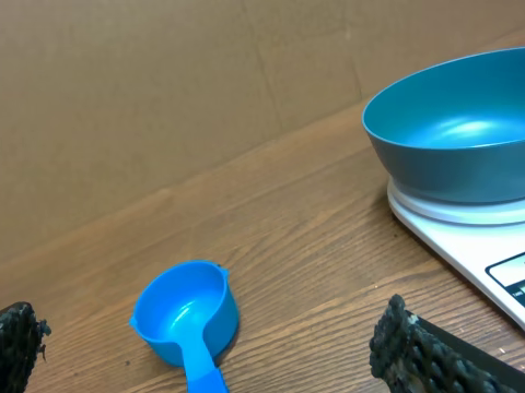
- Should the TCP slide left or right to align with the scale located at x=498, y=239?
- right
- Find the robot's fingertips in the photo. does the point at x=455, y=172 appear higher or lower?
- higher
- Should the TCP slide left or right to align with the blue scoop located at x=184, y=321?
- left
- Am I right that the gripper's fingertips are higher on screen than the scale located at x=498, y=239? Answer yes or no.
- no
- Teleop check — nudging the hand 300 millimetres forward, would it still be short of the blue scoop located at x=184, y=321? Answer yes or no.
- no
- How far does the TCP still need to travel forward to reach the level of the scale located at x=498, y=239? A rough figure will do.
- 14 centimetres
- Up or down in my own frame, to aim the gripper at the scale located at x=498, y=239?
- down
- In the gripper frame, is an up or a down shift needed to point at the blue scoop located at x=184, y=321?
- down
